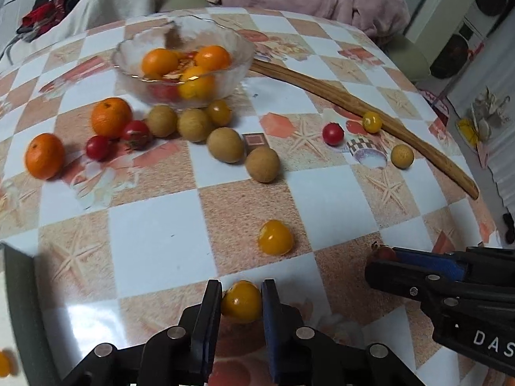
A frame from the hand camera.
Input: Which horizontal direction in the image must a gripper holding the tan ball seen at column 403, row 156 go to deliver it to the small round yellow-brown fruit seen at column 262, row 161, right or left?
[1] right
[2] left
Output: [2] left
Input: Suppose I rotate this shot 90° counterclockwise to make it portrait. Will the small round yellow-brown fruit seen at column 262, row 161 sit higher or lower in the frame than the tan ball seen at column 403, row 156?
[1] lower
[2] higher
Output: [1] lower
